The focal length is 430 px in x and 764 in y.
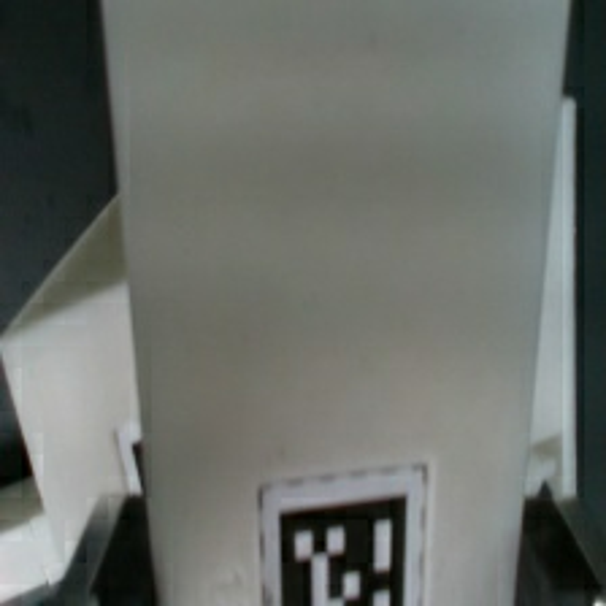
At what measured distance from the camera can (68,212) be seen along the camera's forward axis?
0.213 meters

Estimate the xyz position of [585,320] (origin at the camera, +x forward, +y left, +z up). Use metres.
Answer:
(0.252, -0.163, -0.007)

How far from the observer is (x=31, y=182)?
209 mm

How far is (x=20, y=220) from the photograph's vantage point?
0.695 feet

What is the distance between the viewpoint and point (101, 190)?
0.213m

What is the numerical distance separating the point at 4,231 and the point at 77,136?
0.047 metres

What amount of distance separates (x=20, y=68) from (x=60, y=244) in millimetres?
49

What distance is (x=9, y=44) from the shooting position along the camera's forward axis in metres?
0.198

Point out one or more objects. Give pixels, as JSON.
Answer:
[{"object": "white panel", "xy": [325, 271]}]

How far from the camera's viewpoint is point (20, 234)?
213mm

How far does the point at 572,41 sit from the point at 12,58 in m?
0.276

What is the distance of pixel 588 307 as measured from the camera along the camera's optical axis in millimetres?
250

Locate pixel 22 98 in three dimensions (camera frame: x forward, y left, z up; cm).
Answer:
(20.2, 13.5, 5.3)

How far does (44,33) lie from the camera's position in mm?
198
